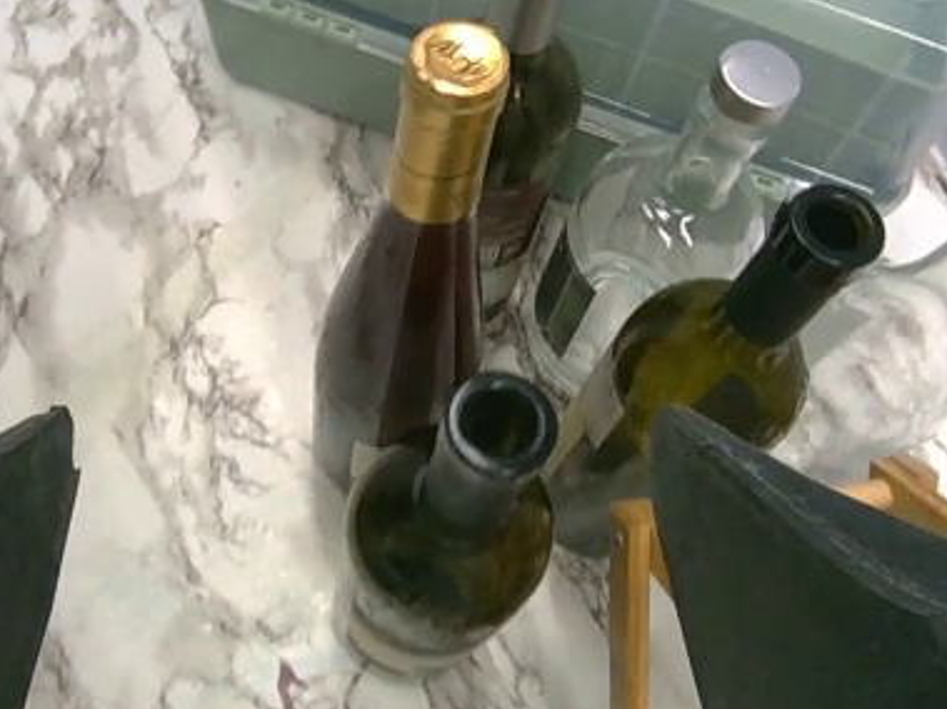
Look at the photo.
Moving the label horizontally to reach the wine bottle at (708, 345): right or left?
Right
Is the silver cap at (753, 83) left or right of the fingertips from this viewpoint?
Right
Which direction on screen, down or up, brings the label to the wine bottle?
Down
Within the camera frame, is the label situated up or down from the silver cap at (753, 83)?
Down
